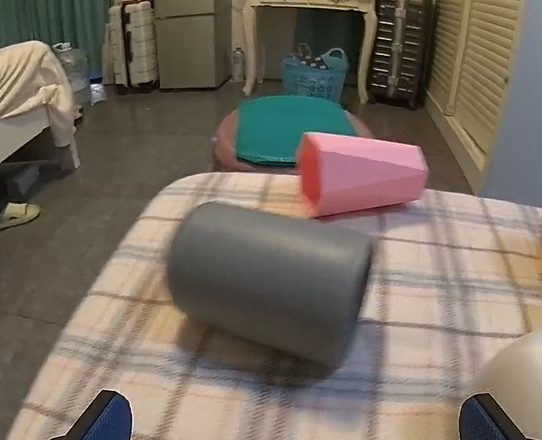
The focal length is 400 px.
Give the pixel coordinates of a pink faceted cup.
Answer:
[361, 181]

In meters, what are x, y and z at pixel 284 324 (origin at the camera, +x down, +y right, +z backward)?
(0.048, 0.006, -0.180)

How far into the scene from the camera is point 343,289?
0.169 meters

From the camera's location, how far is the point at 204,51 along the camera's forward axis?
2.403 metres

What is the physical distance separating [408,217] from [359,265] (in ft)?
0.572

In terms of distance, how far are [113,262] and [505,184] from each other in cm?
139.5

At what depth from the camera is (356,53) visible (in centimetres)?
239.6

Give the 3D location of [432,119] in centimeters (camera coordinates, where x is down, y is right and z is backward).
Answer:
(-61.4, 92.5, -217.2)

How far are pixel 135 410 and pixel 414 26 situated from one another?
2.377m

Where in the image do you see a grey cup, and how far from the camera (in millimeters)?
(270,282), 181 millimeters

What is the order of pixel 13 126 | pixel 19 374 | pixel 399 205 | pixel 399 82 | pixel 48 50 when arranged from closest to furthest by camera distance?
pixel 399 205, pixel 19 374, pixel 13 126, pixel 48 50, pixel 399 82

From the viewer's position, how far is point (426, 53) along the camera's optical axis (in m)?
2.191

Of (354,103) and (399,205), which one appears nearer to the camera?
(399,205)

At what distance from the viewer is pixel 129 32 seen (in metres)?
2.364

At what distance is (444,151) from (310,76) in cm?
73.1

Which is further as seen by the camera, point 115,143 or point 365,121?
point 365,121

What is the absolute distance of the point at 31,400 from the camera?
18.0 centimetres

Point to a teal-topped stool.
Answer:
[289, 138]

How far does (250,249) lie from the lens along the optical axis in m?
0.189

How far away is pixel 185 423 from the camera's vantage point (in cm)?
17.6
